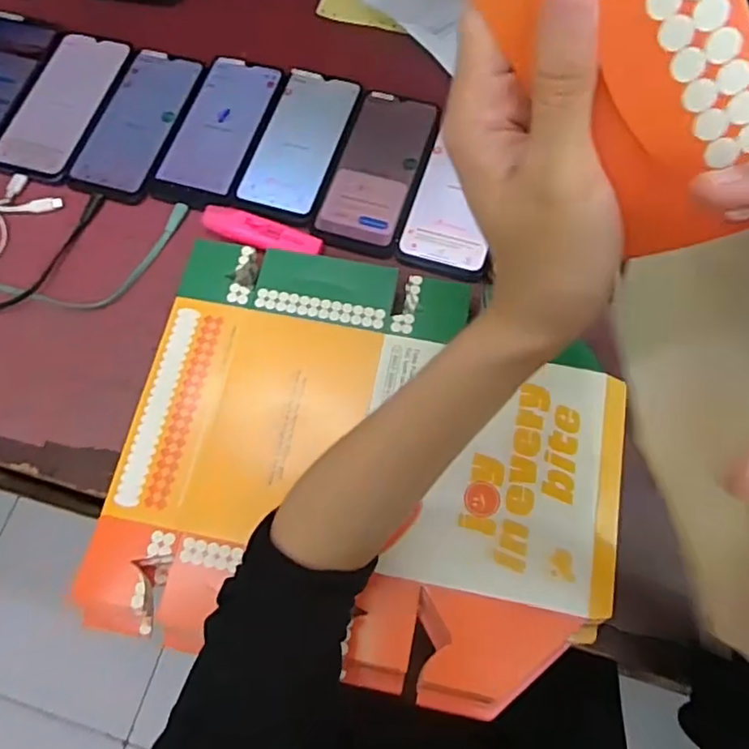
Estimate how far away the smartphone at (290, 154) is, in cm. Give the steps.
Edges: (324, 78), (267, 215)
Physical span parallel to the image plane: about 13.5 cm
Span in pixels = sqrt((324 - 267)^2 + (215 - 78)^2) = 148 px
Focal length: about 600 px
Depth = focal length * physical span / span in pixels = 600 * 13.5 / 148 = 54.7 cm
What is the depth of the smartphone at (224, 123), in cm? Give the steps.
Edges: (245, 63), (181, 202)
Physical span parallel to the image plane: about 14.2 cm
Span in pixels = sqrt((245 - 181)^2 + (202 - 63)^2) = 153 px
Depth = focal length * physical span / span in pixels = 600 * 14.2 / 153 = 55.7 cm
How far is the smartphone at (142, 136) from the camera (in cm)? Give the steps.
Edges: (165, 55), (100, 192)
Physical span parallel to the image plane: about 14.2 cm
Span in pixels = sqrt((165 - 100)^2 + (192 - 55)^2) = 152 px
Depth = focal length * physical span / span in pixels = 600 * 14.2 / 152 = 56.1 cm
